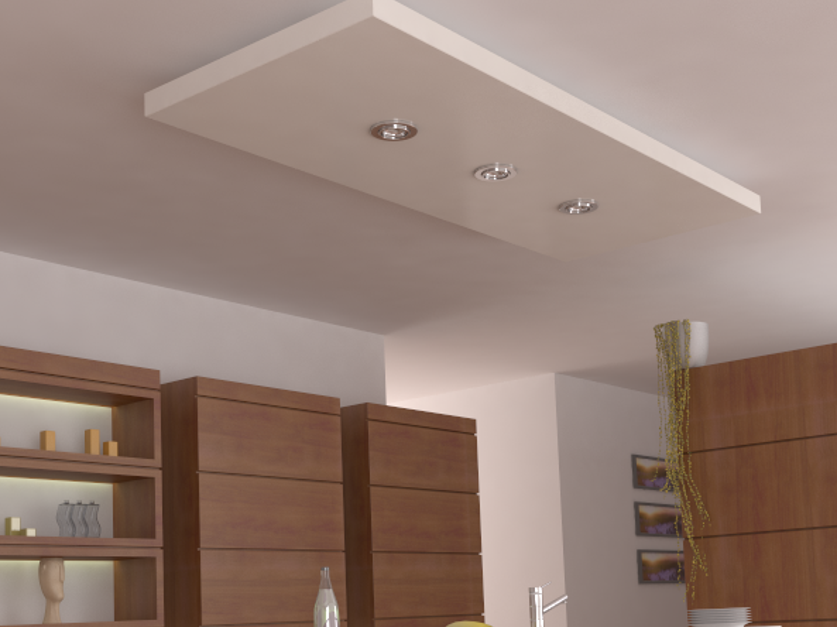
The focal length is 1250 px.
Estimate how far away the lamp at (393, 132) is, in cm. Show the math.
Edges: (369, 130), (417, 130)
Actual span ~ 14.4 cm
Span in pixels = 417 - 369 = 48 px
Depth = focal length * actual span / span in pixels = 1250 * 14.4 / 48 = 375.0 cm
